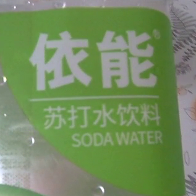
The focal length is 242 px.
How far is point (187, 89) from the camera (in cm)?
25.2
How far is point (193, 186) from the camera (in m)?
0.205
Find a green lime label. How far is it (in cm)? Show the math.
Pixel: (79, 89)
Edges: (81, 7), (94, 174)
Apparent size = √((94 - 81)² + (174 - 7)²) = 168 px
Physical size ≈ 3.6 cm
Distance = focal length × physical size / apparent size = 242 × 3.6 / 168 = 5.2 cm
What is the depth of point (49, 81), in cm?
5.0
